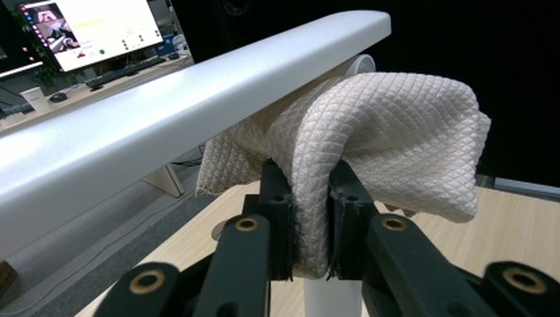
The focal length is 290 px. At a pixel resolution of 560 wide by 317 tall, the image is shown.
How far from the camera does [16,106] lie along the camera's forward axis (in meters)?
1.481

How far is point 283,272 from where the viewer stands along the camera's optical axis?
0.262 ft

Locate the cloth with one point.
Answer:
(369,132)

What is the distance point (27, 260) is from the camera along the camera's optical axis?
1641 millimetres

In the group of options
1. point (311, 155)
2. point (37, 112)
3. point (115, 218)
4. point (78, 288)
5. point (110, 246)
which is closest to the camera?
point (311, 155)

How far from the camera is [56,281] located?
1439 millimetres

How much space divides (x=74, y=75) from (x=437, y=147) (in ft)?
6.687

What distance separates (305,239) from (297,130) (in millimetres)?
32

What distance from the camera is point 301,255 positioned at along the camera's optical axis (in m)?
0.083

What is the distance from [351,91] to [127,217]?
78.49 inches

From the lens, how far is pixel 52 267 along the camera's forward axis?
5.072 feet

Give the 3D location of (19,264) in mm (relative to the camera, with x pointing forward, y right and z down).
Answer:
(1632, -1491, 606)

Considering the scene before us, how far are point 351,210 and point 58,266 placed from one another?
1.986 metres

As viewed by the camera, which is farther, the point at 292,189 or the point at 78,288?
the point at 78,288

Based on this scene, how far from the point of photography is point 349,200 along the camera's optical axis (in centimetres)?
7.7

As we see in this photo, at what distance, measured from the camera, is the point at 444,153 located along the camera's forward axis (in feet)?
0.334

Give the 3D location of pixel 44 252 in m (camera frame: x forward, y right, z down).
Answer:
(1.670, -1.382, 0.552)

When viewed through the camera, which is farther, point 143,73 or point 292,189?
point 143,73
